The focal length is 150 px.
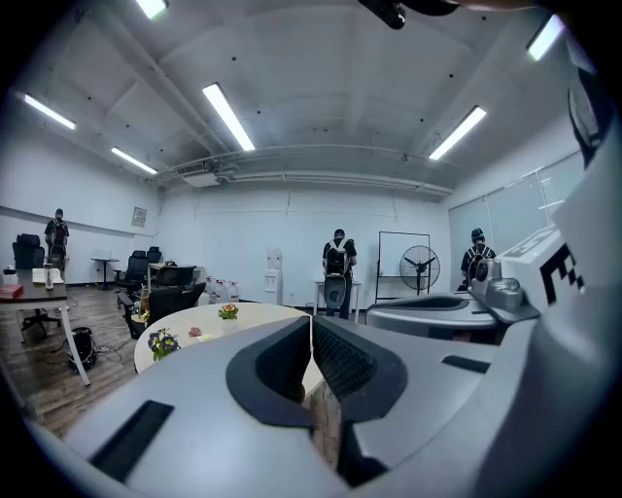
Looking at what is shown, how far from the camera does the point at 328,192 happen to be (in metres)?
3.256

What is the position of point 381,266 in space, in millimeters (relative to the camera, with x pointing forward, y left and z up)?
(2756, -1453, -420)

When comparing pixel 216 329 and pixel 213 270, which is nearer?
pixel 216 329

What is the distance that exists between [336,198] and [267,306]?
2.805m

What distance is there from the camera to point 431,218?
3.006 meters

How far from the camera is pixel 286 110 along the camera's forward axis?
205.5 centimetres

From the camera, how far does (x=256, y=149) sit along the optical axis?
6.762ft

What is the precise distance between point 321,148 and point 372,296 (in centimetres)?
329.6

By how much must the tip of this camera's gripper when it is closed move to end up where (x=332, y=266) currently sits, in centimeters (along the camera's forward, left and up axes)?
(198.2, -33.6, -23.5)

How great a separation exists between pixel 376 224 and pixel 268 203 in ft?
8.225

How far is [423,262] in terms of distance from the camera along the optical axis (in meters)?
2.343

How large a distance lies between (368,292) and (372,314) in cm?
315.7

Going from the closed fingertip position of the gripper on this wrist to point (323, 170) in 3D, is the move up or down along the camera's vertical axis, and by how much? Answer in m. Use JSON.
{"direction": "up", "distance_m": 1.562}

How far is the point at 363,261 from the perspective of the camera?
2985 mm

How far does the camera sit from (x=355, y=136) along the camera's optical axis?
2650 mm

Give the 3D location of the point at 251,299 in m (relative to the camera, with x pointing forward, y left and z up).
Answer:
(2.984, 1.263, -1.160)

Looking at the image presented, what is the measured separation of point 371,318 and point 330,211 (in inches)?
126.63

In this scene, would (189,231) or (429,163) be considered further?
(189,231)

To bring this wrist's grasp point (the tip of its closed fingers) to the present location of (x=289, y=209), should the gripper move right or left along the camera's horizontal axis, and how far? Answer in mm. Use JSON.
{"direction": "left", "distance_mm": 459}

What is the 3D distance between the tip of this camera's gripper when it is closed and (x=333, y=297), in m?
2.092

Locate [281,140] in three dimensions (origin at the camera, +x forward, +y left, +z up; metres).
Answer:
(2.835, 0.617, 2.358)

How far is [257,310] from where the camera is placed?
993 millimetres

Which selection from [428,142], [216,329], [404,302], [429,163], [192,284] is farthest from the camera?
[429,163]

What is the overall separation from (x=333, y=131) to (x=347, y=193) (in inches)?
53.93

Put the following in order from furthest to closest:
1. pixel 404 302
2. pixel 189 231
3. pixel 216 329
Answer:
pixel 189 231, pixel 216 329, pixel 404 302

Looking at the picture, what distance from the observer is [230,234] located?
3216 millimetres

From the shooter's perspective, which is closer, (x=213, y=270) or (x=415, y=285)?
(x=415, y=285)
